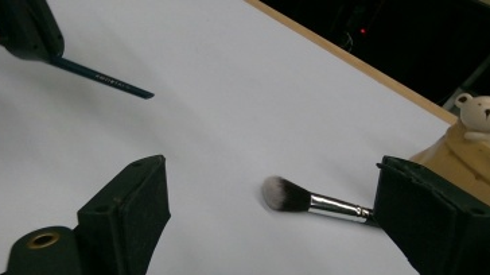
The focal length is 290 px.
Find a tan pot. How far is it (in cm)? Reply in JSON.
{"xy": [489, 171], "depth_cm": 20.0}
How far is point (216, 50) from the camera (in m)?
0.380
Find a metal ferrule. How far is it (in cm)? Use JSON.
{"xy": [334, 208], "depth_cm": 21.8}
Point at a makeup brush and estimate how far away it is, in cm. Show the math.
Location: (287, 197)
Edges: (263, 188), (358, 222)
Size in the image = √((358 - 263)² + (222 - 188)²) = 101 px
Physical size ≈ 7.9 cm
Depth = focal length × physical size / size in the image = 290 × 7.9 / 101 = 22.7 cm
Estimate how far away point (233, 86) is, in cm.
32.7
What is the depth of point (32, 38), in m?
0.171
